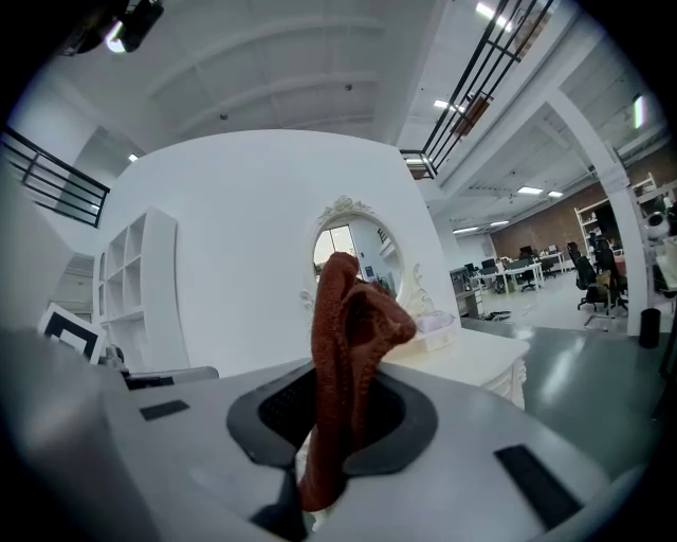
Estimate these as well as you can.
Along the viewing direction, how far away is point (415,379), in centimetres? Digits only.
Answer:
5.0
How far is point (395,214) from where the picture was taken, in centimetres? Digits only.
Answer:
61.6
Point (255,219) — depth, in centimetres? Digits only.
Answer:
55.7
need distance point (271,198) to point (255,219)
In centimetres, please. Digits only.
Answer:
10.8
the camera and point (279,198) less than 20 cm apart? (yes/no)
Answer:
No
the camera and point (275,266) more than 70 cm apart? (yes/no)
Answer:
No
